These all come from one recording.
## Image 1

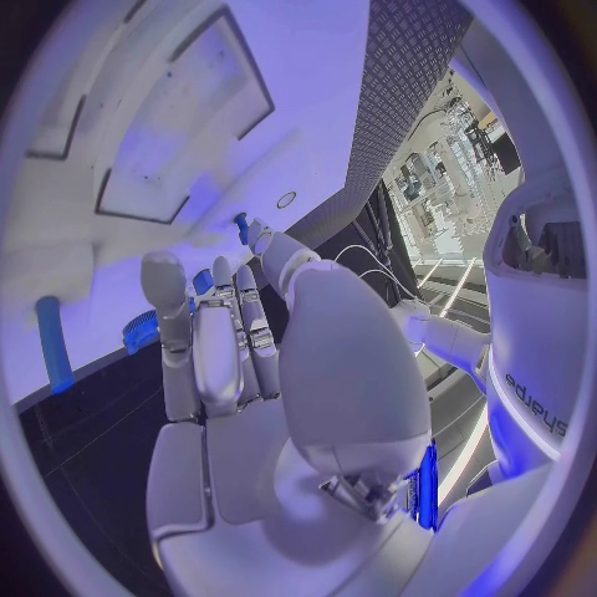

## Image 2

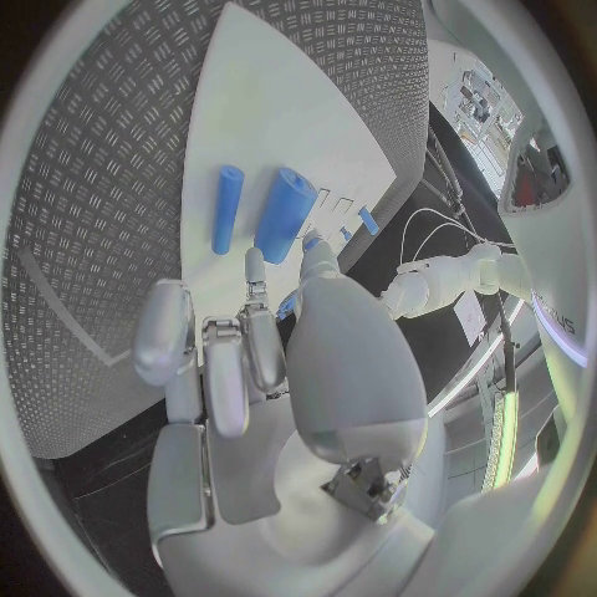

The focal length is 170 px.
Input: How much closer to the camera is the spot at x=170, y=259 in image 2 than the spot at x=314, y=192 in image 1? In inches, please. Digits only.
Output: 3.6
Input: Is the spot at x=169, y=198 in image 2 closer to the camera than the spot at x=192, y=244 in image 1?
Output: Yes
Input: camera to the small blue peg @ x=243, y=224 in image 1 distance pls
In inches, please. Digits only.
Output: 5.2
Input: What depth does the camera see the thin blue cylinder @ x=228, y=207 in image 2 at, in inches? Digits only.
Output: 3.5
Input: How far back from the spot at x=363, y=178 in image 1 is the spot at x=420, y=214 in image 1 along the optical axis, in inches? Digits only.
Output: 103.2
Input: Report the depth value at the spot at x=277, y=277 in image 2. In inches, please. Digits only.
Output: 10.4
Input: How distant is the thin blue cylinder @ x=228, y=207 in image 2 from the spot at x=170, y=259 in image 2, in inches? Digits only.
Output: 2.3
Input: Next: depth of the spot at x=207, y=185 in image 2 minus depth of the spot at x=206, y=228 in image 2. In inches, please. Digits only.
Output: -0.8
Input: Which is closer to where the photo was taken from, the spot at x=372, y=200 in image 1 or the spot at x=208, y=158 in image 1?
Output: spot at x=208, y=158 in image 1
